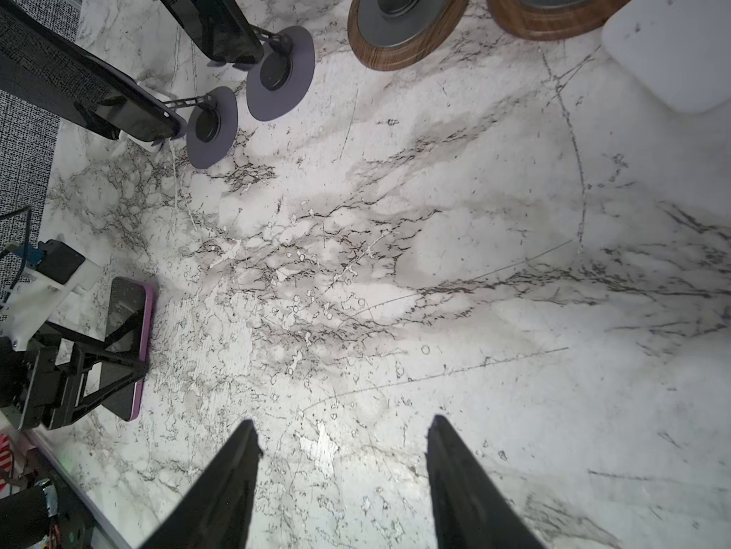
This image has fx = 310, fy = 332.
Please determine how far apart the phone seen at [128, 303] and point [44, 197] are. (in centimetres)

45.6

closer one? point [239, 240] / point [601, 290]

point [601, 290]

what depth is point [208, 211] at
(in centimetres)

30.4

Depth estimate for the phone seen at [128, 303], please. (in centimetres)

33.2

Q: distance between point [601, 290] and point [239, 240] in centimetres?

26.9

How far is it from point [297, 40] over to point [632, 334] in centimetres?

31.8

